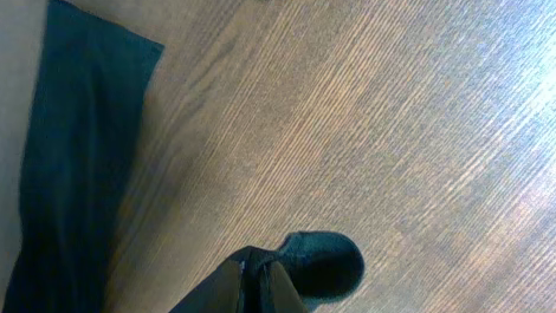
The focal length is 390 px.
Which is closer: pixel (x=125, y=217), pixel (x=238, y=130)?

I'd say pixel (x=238, y=130).

What's the camera's distance to pixel (x=201, y=165)?

The camera is 31.4 cm from pixel (x=201, y=165).

Say which is nearer to the lens: pixel (x=86, y=67) or pixel (x=372, y=60).

Pixel (x=372, y=60) is nearer the lens.

How far is pixel (x=334, y=11) from where the picture was taken?

It's about 26.0 cm away.

What is the true 3D distance from pixel (x=86, y=67) to pixel (x=372, y=60)?

Close to 23.8 cm.

Guess how far pixel (x=250, y=217) is from the lens.

Estimated at 31.3 cm.

